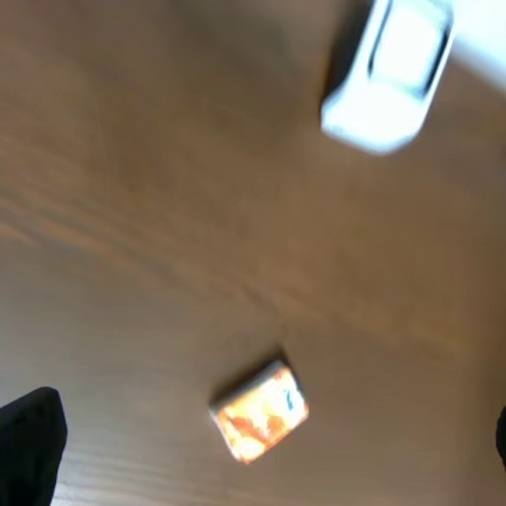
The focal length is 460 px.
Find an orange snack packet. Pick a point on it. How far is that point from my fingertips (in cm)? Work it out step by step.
Where the fingertips would meet: at (274, 415), depth ≈ 9.5 cm
Orange snack packet: at (262, 413), depth ≈ 38.4 cm
Ahead = object depth - fingertip depth = 38.4 - 9.5 = 28.9 cm
Right of the fingertips ≈ -1.3 cm
Down from the fingertips ≈ 10.1 cm
Straight-line distance = √(ahead² + right² + down²) = √(28.9² + (-1.3)² + 10.1²) = 30.6 cm
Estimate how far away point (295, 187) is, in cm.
43.8
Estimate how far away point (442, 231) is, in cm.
52.0
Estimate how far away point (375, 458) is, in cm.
46.6
